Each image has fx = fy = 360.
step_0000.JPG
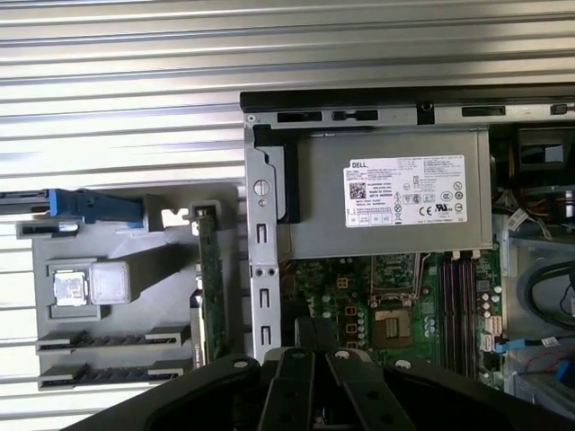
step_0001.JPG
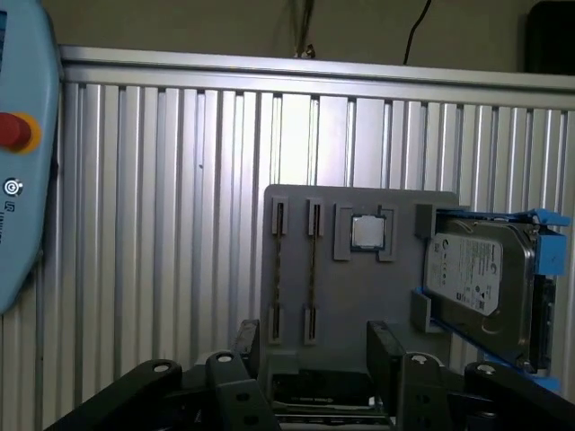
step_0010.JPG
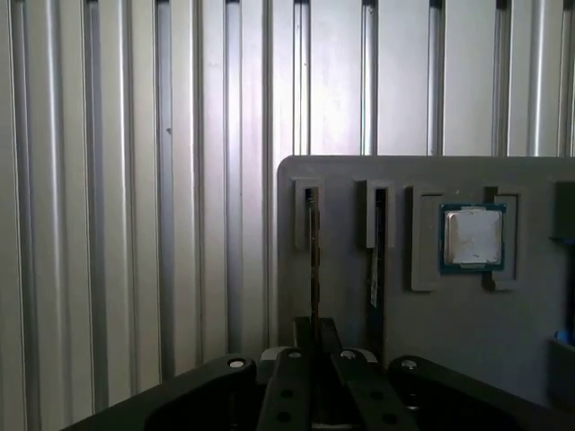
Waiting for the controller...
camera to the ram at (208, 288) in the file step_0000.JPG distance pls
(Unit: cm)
It's 31.1 cm away.

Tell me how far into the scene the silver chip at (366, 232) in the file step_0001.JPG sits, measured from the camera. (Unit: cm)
The silver chip at (366, 232) in the file step_0001.JPG sits about 36.0 cm away.

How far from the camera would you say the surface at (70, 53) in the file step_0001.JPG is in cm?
I'd estimate 35.4 cm.

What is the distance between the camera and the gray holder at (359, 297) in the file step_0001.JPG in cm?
The depth is 37.4 cm.

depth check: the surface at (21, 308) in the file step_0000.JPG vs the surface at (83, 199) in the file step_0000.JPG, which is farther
That would be the surface at (21, 308) in the file step_0000.JPG.

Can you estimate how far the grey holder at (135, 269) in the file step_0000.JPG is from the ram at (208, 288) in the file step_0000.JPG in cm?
I'd say 7.7 cm.

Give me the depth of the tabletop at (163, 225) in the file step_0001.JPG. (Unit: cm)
36.7 cm from the camera.

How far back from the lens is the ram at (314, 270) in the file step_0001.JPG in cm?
The ram at (314, 270) in the file step_0001.JPG sits about 36.5 cm away.

